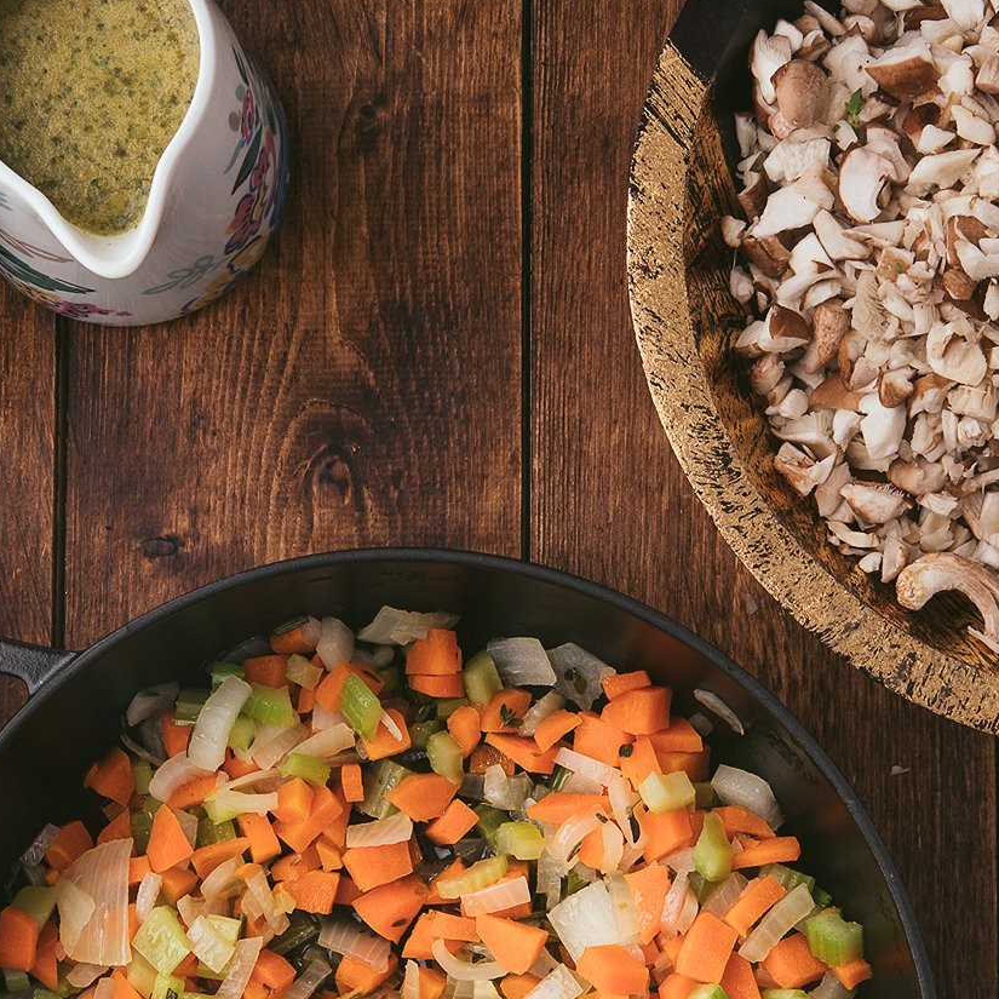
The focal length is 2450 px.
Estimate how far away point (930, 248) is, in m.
0.601
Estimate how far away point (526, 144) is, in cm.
67.6
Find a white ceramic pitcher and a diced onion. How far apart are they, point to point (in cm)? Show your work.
White ceramic pitcher: at (190, 171), depth ≈ 59.2 cm
Diced onion: at (96, 905), depth ≈ 64.3 cm
Gap across the image ≈ 18.7 cm
Depth gap = 64.3 - 59.2 = 5.1 cm
Total distance = sqrt(gap across the image^2 + depth gap^2) = sqrt(18.7^2 + 5.1^2) = 19.4 cm
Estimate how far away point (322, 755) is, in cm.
64.8
